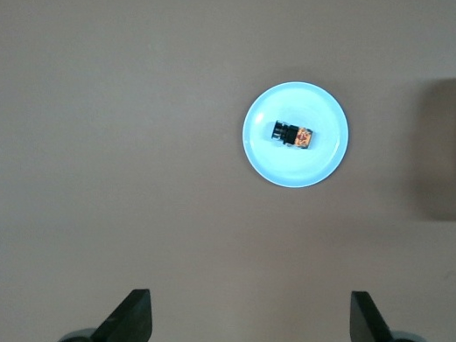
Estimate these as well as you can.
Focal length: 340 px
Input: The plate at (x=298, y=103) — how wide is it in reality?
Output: 18.6 centimeters.
